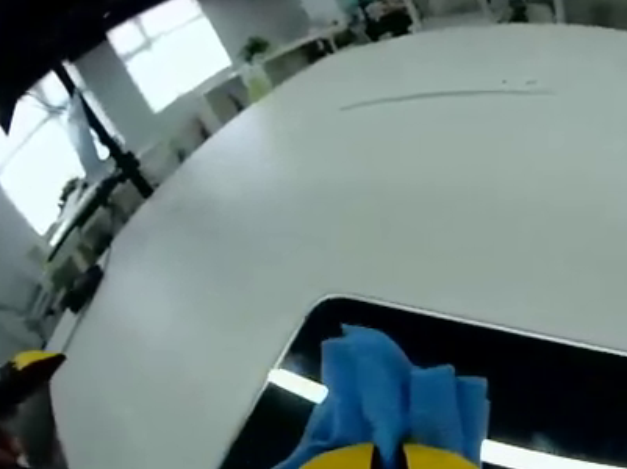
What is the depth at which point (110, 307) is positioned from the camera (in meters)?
0.387

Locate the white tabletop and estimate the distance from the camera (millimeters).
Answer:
(512, 182), 203 millimeters

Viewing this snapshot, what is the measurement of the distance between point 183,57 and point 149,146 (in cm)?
144.8

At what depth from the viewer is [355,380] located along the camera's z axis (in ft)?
0.374

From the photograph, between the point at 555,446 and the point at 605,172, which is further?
the point at 605,172

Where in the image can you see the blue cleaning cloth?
[390,397]

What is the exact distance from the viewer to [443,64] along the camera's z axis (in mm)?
479

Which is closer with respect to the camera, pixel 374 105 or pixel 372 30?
pixel 374 105

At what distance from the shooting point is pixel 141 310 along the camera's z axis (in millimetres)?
325

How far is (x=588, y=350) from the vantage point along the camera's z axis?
0.097 meters

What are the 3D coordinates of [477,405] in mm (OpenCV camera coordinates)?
(56, 58, 92)

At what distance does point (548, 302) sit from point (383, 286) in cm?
9.3

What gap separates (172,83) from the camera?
423.4 centimetres

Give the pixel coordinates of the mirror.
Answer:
[605,413]

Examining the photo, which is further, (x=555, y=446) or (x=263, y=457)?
(x=263, y=457)

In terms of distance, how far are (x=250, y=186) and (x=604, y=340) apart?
0.377 metres

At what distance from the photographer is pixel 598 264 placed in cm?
12.7

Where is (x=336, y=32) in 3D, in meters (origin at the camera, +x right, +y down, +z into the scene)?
(0.153, -2.439, 3.405)

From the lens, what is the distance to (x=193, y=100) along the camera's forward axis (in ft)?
14.634

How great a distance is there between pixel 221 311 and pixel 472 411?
0.200m
